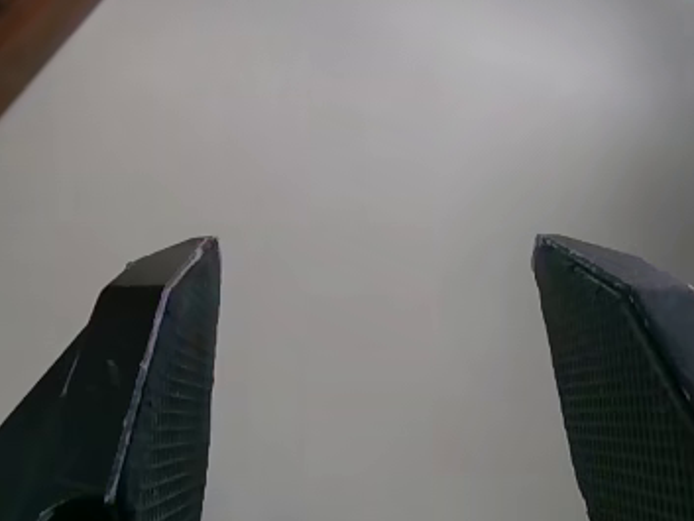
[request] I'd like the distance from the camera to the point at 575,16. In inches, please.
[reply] Approx. 11.6 inches.
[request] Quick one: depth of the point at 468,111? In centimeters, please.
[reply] Approx. 24.0 centimeters.
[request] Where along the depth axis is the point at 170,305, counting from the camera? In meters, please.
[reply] Approx. 0.079 meters.
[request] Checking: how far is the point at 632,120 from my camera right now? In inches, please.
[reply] Approx. 10.1 inches.
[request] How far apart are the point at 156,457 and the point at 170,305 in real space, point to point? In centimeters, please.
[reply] Approx. 1.6 centimeters.
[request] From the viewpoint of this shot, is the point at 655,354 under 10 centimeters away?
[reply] Yes.
